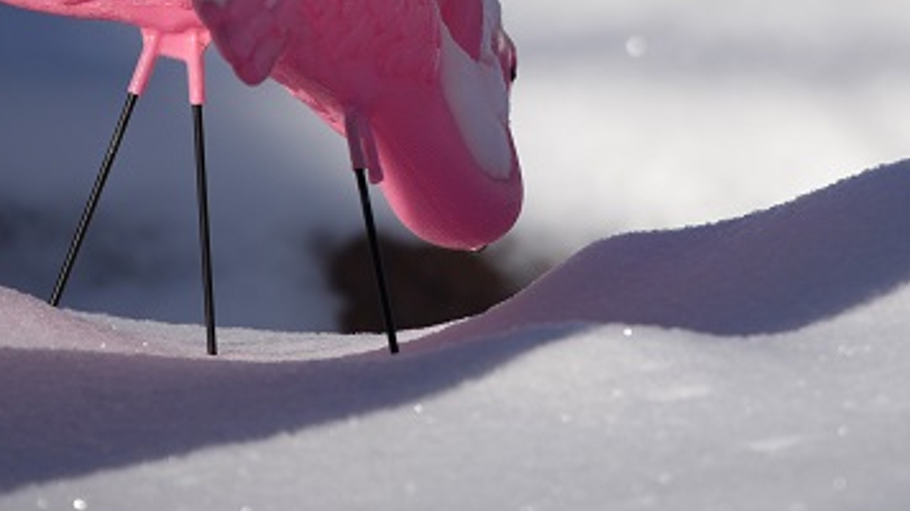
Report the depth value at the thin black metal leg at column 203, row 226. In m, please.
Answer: roughly 2.31 m
